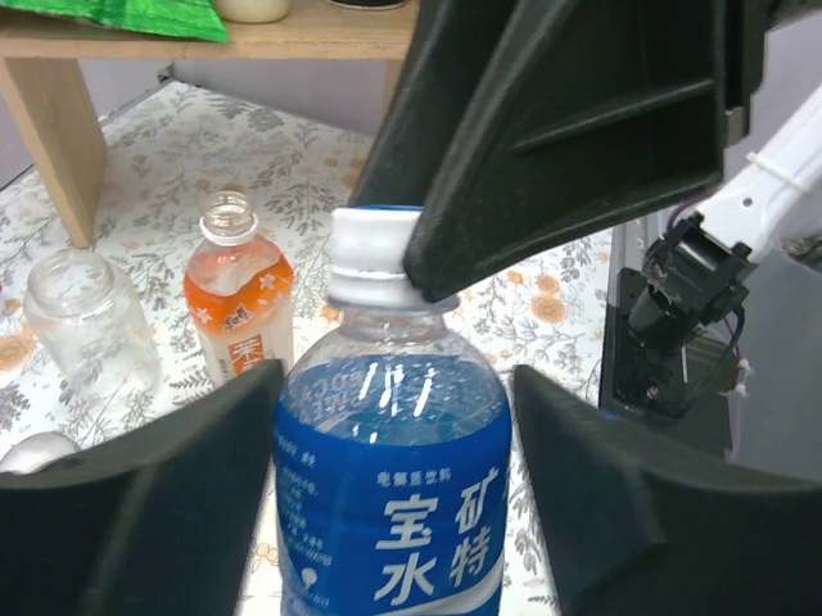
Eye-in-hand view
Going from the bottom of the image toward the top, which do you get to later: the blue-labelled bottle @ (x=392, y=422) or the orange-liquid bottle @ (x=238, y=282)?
The orange-liquid bottle.
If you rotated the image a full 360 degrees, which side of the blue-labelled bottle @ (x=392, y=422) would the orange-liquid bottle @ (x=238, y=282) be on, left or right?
Left.
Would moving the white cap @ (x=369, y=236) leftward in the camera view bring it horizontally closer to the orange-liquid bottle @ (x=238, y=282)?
Yes.
